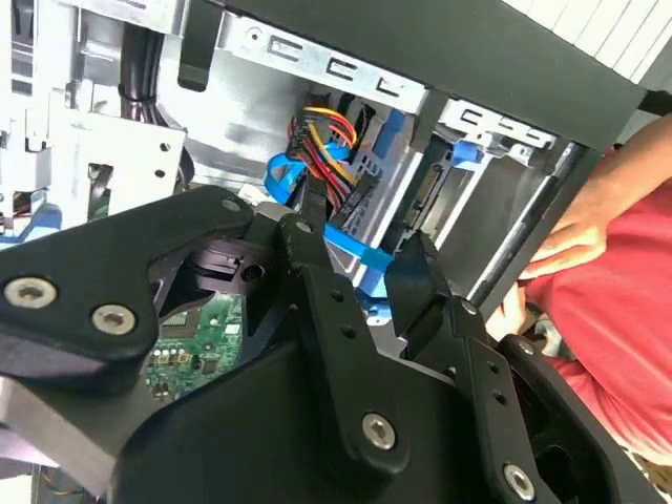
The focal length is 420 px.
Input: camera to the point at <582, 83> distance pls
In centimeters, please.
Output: 19.6 cm
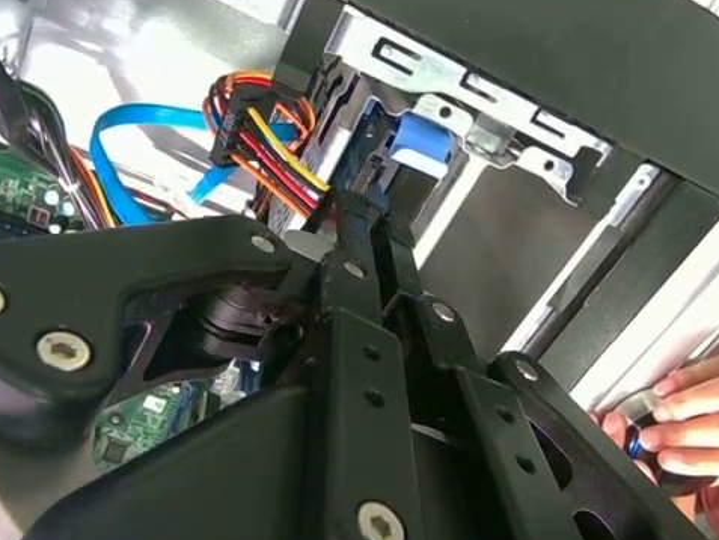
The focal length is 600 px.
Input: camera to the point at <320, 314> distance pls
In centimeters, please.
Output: 10.4 cm
